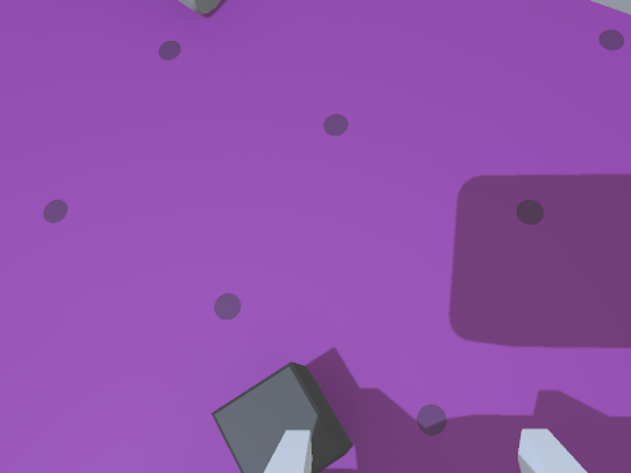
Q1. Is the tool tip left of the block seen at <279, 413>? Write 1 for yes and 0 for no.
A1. 0

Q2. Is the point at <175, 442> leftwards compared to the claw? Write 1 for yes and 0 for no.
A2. 1

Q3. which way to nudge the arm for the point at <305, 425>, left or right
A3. Horizontally, the point at <305, 425> is offset from the gripper to the left.

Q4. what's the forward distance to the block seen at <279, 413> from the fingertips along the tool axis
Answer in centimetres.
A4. The axial distance from the jaws to the block seen at <279, 413> is 1.0 centimetres.

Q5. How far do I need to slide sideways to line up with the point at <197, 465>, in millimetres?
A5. I need to move sideways to line up with the point at <197, 465>, and the move is 48 millimetres to the left.

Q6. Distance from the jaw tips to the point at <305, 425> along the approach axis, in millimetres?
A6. Projected onto the approach axis, the distance from the fingertips to the point at <305, 425> comes to 9 millimetres.

